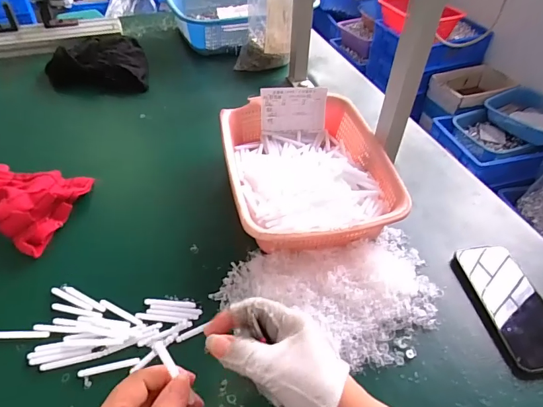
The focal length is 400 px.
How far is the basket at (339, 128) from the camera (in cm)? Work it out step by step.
Edge pixels: (229, 183), (404, 183)
Physical span ≈ 25.4 cm
Span in the image = 404 − 229 = 175 px
Depth = focal length × physical span / span in the image = 400 × 25.4 / 175 = 58.1 cm
